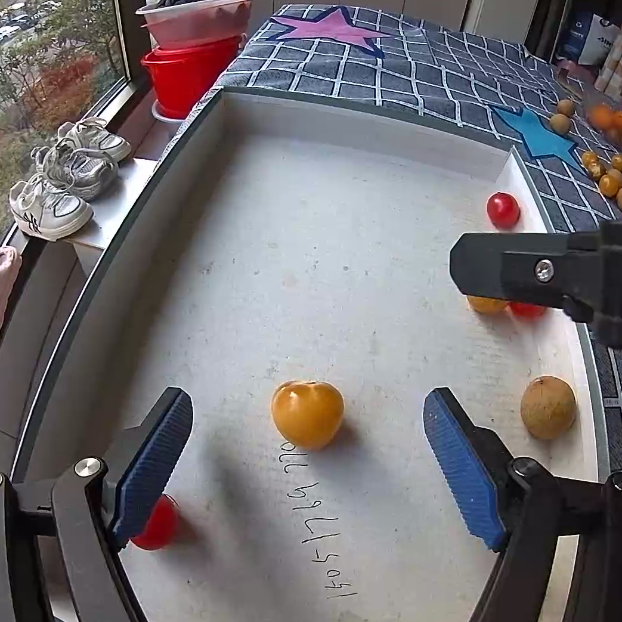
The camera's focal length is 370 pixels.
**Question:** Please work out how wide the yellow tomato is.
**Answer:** 1.0 inches

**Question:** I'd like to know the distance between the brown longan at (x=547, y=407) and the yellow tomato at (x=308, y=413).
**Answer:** 3.8 inches

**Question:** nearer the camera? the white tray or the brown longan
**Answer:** the brown longan

